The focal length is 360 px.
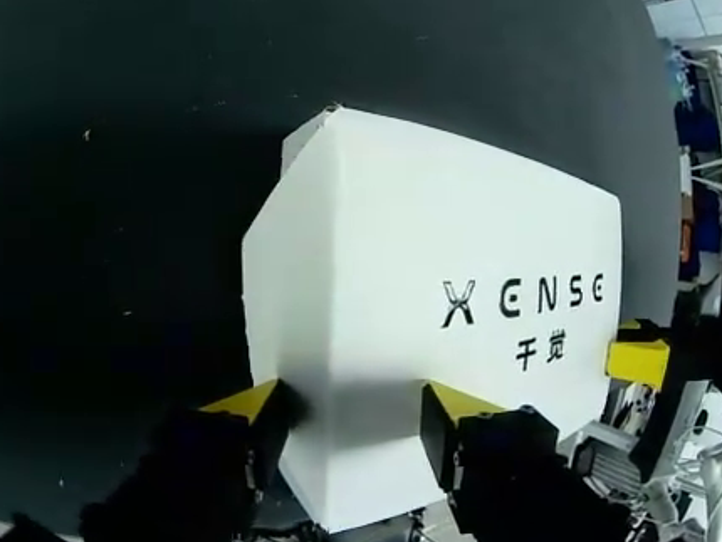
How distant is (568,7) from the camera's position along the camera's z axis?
213 mm

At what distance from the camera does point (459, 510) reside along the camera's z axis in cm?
7.3

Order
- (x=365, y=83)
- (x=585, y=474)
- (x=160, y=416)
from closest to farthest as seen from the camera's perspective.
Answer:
(x=160, y=416) < (x=365, y=83) < (x=585, y=474)

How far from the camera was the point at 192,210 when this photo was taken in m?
0.112

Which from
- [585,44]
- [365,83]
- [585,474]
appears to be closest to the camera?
[365,83]

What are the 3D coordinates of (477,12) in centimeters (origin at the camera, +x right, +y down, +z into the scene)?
(7.1, -15.3, 16.2)

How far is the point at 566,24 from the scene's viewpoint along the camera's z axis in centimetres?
21.0

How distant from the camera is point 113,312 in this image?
10.2 cm

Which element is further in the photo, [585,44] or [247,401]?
[585,44]

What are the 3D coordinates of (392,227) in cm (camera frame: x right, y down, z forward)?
(0.9, -1.2, 9.9)

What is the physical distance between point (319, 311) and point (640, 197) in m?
0.385

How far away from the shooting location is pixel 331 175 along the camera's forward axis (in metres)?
0.092

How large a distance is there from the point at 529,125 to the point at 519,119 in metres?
0.011

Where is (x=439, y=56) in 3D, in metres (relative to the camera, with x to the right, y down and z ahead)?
(0.040, -0.107, 0.152)

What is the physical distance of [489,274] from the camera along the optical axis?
118mm

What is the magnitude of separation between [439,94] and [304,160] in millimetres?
94

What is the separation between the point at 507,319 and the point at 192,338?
4.58 inches

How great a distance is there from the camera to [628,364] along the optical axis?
153mm

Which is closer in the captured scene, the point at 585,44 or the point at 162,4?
the point at 162,4

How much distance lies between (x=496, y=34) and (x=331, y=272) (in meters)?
0.187

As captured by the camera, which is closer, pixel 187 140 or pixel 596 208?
pixel 187 140

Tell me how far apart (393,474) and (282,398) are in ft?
0.151

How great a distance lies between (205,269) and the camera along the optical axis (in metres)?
0.117
